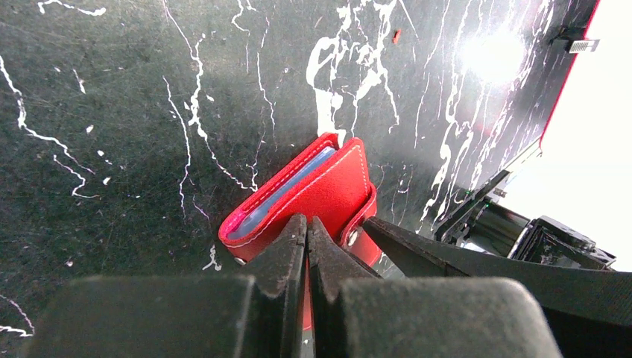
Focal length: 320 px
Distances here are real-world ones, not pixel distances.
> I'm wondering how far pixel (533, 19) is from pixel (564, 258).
Around 9.6 inches, point to point.
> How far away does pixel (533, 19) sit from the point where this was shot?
Pixel (533, 19) sits about 11.2 inches away.
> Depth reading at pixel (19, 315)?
Roughly 3.8 inches.
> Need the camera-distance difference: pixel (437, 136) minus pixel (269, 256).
I'd say 6.3 inches.
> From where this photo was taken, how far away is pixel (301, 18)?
4.7 inches or so.
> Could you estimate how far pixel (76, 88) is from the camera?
It's roughly 3.2 inches from the lens.
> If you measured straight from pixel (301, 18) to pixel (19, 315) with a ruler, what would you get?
Around 5.3 inches.
